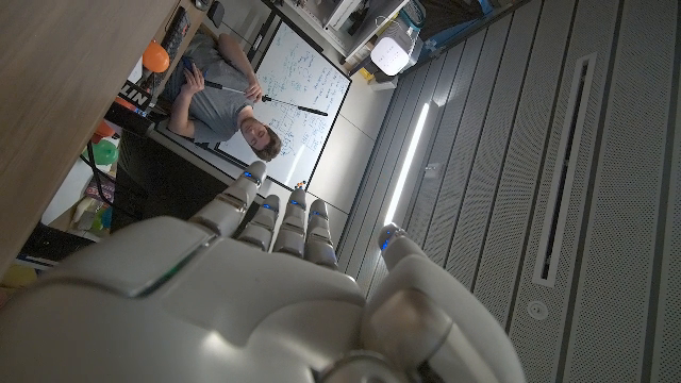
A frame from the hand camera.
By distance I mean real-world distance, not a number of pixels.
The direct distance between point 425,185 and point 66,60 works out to 195.6 cm.
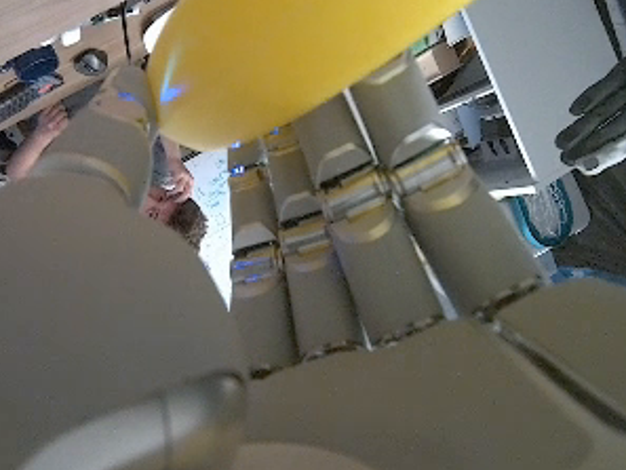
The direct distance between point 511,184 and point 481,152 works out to 47.0 cm.
